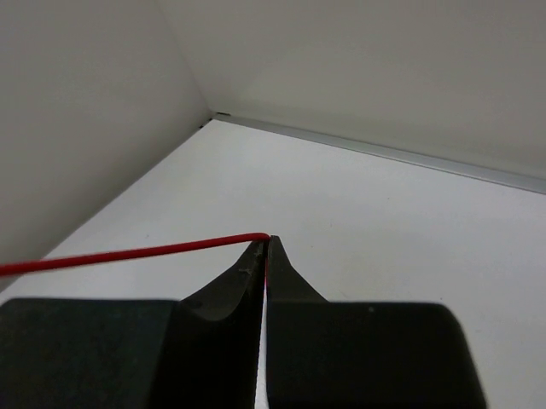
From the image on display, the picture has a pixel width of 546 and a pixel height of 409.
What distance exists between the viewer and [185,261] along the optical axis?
45.6 centimetres

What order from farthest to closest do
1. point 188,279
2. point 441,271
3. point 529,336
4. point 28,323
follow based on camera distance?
point 188,279 > point 441,271 > point 529,336 > point 28,323

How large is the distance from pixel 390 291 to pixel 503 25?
278 millimetres

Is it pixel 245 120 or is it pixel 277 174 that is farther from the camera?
pixel 245 120

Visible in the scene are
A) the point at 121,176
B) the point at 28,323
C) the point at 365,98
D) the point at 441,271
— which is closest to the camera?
the point at 28,323

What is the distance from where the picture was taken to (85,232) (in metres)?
0.57

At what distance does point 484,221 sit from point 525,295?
91mm

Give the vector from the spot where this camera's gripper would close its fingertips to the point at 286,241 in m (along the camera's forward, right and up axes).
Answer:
(0.280, 0.013, -0.031)

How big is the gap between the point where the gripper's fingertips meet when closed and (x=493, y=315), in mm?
259

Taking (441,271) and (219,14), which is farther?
(219,14)

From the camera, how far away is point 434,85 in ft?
1.32

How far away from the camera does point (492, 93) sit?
14.38 inches

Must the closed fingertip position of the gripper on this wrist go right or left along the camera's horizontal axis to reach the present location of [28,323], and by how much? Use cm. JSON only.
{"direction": "left", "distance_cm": 1.9}

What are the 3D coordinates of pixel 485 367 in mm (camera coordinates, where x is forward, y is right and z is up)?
(271, 168, -136)

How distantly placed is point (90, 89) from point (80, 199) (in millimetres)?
203

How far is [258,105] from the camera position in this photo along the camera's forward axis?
25.62 inches

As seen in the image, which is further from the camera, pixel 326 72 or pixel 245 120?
pixel 245 120

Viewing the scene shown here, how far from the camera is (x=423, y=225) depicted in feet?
1.26

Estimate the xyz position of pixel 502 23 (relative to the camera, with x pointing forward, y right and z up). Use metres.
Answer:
(0.312, 0.210, 0.169)

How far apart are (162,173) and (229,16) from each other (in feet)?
0.98

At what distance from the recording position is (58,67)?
54.1 centimetres

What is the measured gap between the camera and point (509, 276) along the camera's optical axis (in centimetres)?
31.6

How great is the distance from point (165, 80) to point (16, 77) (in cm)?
25.0

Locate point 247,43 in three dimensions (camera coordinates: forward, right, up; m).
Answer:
(0.547, -0.054, 0.260)

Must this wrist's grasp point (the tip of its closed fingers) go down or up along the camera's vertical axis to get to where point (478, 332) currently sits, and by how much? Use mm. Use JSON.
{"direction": "down", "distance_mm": 96}

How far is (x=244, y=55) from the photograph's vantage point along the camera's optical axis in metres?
0.57

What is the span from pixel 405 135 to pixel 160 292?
0.40 metres
